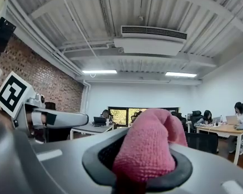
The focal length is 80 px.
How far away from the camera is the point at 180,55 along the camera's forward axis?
169.2 cm

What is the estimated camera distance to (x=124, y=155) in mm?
69

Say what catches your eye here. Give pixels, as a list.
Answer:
- cloth (147,154)

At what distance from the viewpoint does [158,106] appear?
3331 millimetres

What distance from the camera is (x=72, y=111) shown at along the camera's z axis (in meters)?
3.487

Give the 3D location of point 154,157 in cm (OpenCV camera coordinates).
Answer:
(2.5, 5.0, 5.8)

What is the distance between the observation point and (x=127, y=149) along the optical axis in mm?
72

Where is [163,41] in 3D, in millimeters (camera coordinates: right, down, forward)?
(778, -1079, 1274)

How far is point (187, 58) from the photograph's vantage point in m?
1.645

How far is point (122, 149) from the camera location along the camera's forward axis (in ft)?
0.246

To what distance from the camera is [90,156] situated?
60mm

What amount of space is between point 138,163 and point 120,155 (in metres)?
0.019
